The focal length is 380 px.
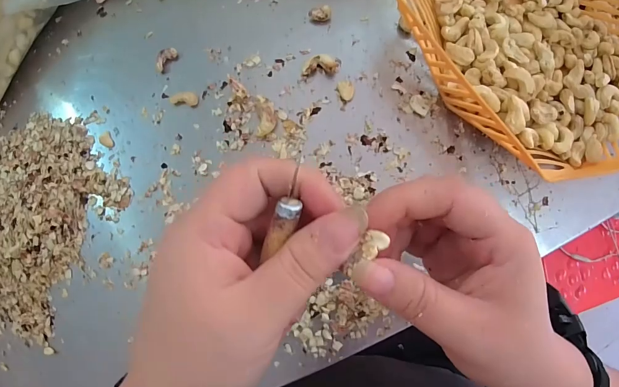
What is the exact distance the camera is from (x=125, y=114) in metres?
0.284

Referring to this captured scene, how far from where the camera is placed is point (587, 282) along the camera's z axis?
439 millimetres

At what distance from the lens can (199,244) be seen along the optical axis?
13.1cm

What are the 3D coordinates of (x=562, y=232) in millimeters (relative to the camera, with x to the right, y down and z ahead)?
(196, 21, 249)

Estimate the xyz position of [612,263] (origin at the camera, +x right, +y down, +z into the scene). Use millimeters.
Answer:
(458, 80, 439)

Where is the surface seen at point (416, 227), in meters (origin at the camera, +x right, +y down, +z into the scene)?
(0.049, 0.015, 0.171)

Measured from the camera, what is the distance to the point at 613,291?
1.433 ft

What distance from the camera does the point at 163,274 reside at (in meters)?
0.128

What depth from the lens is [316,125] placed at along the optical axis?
0.271 m

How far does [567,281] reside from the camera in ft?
1.462

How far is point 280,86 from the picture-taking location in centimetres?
27.8

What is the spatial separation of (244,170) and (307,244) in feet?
0.117

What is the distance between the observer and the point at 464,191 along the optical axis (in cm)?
13.6
